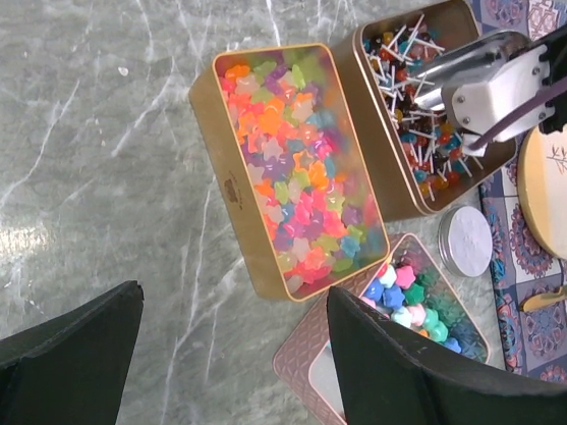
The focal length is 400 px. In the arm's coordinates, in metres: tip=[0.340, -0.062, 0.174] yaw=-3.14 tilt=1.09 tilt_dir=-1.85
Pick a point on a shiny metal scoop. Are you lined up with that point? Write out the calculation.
Shiny metal scoop: pixel (492, 50)
Where the gripper would land if it went straight down: (139, 296)
Gap right in the picture ≈ 0.247 m
Gap up in the picture ≈ 0.205 m
Picture right, in the arm's axes = (cos(yaw), sin(yaw)) = (cos(-3.14), sin(-3.14)) = (-1.000, -0.002)
Picture up, in the arm's axes = (-sin(yaw), cos(yaw)) = (0.002, -1.000)
Move = gap right × picture right + gap up × picture up = 0.247 × (-1.000, -0.002) + 0.205 × (0.002, -1.000) = (-0.247, -0.205) m
Goal = tip + move = (0.340, -0.062) + (-0.247, -0.205) = (0.093, -0.267) m
Distance to move = √((-0.247)² + (-0.205)²) = 0.321 m
Lined up (within 0.02 m)? 0.321 ≥ 0.02, so no
